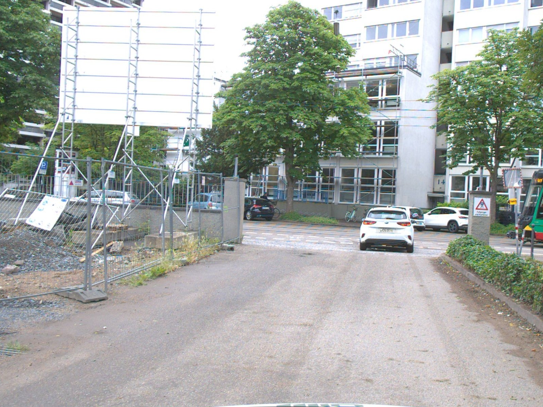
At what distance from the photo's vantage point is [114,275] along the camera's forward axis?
973 centimetres

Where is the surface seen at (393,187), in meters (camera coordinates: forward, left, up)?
(42.43, -9.48, 1.21)

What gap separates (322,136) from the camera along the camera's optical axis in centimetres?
4144

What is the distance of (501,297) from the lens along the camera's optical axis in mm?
8618

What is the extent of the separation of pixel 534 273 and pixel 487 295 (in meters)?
1.36

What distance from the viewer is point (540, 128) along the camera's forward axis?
31.6 metres

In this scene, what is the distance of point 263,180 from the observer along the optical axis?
166 ft

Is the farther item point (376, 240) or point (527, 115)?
point (527, 115)

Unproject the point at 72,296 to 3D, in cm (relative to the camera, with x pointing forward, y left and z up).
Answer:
(802, 286, -128)

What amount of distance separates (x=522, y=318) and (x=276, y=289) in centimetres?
388

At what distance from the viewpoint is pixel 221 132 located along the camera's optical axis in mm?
40782

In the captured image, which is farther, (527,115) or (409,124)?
(409,124)

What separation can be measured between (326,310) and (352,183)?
38511 millimetres

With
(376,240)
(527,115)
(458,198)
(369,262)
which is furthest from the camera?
(458,198)

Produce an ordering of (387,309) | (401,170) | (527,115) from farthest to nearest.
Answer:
1. (401,170)
2. (527,115)
3. (387,309)

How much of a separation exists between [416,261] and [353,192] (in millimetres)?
31299

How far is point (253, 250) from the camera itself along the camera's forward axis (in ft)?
49.7

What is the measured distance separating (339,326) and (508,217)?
21.2m

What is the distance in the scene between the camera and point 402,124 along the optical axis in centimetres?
4299

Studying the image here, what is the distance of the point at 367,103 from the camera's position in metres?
43.8

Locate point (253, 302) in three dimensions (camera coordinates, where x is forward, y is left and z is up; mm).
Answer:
(8182, 269, -1399)

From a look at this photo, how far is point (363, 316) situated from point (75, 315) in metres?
3.67

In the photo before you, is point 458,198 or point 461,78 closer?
point 461,78
